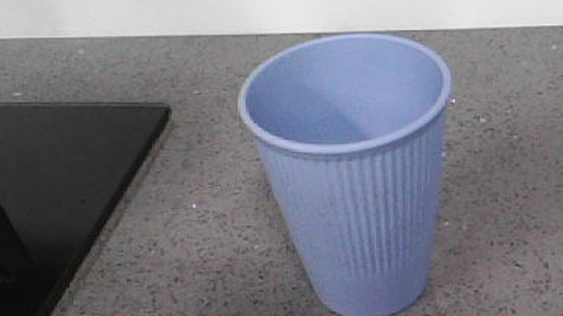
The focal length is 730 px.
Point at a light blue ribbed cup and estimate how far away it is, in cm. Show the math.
Pixel: (343, 112)
Opposite edges: (322, 38), (424, 284)
Apparent size = √((424 − 322)² + (284 − 38)²) = 266 px
Actual size ≈ 11.7 cm
Depth = focal length × actual size / apparent size = 730 × 11.7 / 266 = 32.1 cm
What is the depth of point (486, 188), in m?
0.396
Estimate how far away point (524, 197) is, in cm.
38.7
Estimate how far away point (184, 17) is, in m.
0.565
